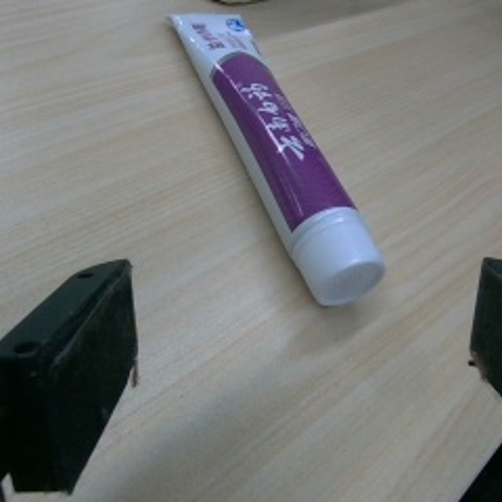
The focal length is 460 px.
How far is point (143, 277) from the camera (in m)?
0.162
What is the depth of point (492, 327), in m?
0.091
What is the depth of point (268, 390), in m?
0.147
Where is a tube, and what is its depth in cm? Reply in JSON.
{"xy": [314, 214], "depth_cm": 15.8}
